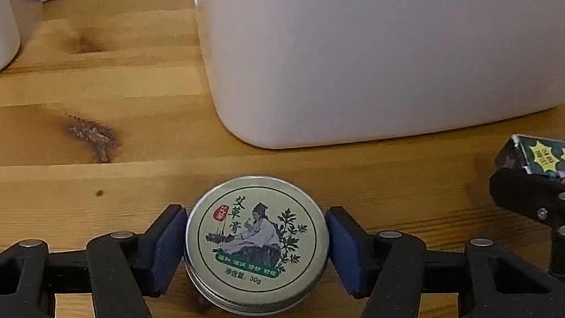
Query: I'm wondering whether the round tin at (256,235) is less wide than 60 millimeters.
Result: Yes
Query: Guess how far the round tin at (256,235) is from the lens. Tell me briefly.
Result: The depth is 133 millimeters.
